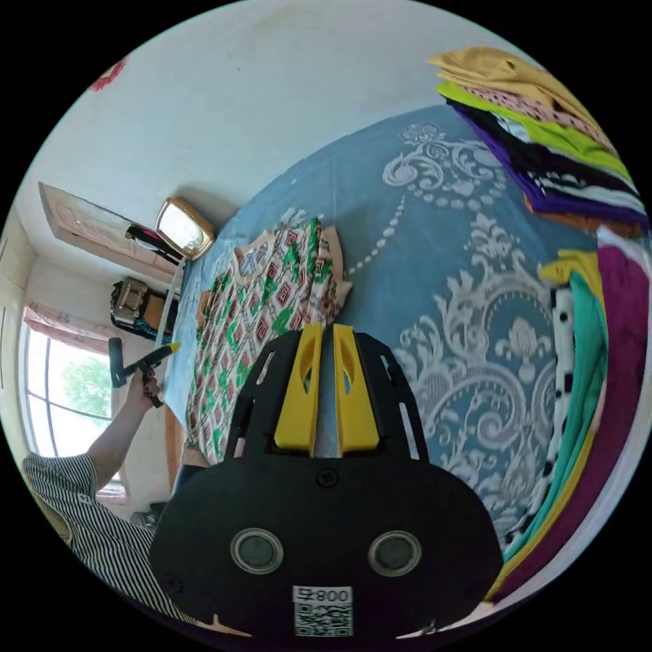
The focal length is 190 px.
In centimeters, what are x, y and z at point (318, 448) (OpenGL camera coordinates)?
(-1.5, -20.5, -30.1)

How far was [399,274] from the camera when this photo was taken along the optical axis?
29.5 centimetres

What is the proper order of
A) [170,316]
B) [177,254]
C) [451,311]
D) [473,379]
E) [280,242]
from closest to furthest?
[473,379], [451,311], [280,242], [177,254], [170,316]

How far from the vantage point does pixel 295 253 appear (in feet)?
1.54

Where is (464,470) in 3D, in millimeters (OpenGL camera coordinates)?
(178, -179, -170)

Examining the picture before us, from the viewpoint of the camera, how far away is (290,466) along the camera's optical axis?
0.05 meters

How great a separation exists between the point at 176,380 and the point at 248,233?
3.132ft

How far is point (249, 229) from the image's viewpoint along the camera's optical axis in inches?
28.54

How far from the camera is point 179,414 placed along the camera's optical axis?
2.718 ft

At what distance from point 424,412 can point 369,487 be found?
0.23m

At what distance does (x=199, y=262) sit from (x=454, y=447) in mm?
1674

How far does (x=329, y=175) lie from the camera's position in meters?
0.49

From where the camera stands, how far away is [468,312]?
218mm

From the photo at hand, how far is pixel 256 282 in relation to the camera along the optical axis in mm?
562

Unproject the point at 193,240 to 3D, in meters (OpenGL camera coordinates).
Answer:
(-1.007, 0.687, -1.119)

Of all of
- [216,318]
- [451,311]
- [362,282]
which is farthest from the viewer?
[216,318]

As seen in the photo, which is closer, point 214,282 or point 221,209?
point 214,282

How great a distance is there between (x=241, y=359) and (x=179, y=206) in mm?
1138

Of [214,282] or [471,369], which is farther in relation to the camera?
[214,282]

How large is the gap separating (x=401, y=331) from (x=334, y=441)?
211mm

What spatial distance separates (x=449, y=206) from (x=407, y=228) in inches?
3.68

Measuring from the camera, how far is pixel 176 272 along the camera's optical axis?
1240 millimetres
